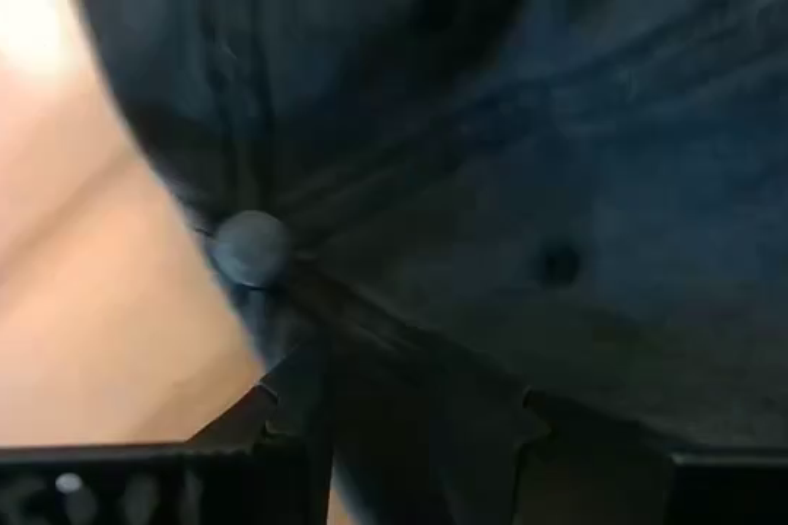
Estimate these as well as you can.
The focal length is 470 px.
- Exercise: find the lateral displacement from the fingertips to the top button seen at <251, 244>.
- Something like 3.2 cm to the left.
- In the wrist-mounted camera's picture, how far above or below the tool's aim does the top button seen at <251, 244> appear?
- You need 2.0 cm up.
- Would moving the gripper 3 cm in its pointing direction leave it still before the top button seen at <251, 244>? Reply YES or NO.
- NO
